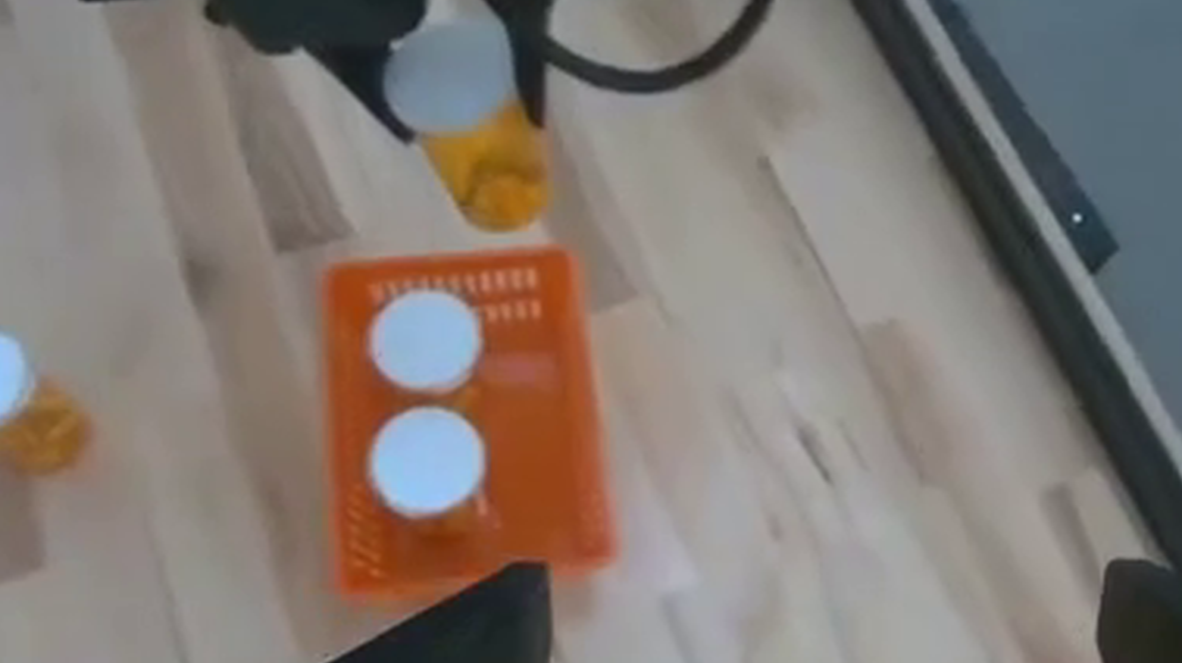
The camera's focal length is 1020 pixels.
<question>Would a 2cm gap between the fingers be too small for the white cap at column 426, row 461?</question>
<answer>yes</answer>
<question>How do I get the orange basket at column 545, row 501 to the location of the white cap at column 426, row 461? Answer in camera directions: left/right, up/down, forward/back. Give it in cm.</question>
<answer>3.6 to the left, then 2.2 up, then 6.8 back</answer>
